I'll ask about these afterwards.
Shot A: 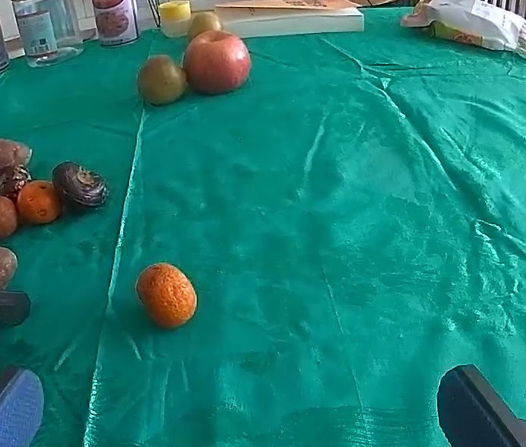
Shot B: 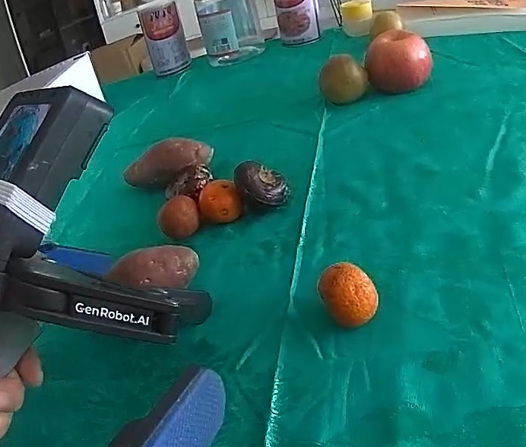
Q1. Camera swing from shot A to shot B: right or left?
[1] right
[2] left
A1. 2

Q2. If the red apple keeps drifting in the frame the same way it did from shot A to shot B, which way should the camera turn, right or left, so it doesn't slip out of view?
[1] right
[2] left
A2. 1

